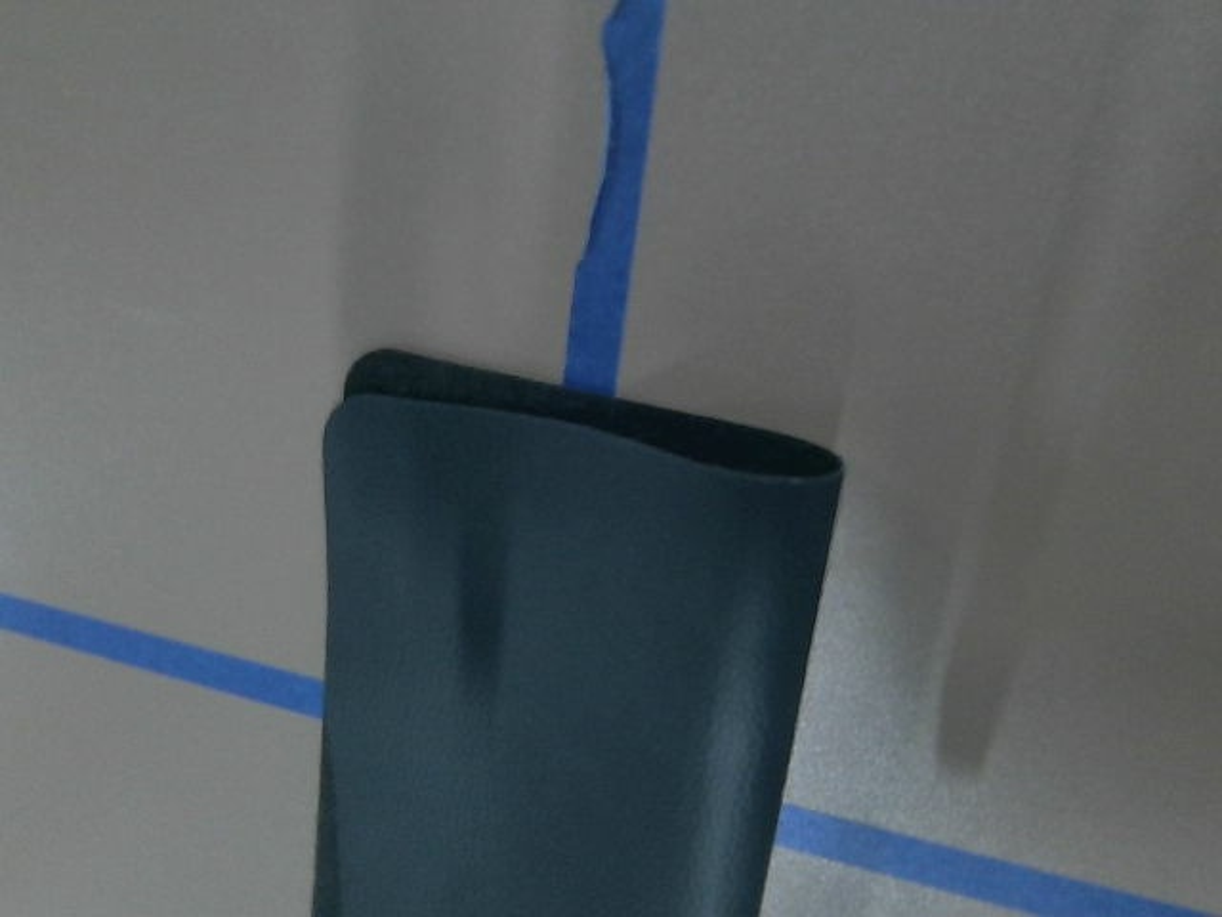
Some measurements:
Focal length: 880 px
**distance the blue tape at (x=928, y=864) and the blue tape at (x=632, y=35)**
About 16.3 cm.

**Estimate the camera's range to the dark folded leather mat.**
About 16.7 cm.

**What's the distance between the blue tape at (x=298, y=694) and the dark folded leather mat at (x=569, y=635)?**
About 7.4 cm.

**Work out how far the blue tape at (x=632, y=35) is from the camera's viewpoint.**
About 14.5 cm.

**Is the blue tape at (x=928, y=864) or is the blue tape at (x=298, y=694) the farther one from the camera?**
The blue tape at (x=298, y=694).

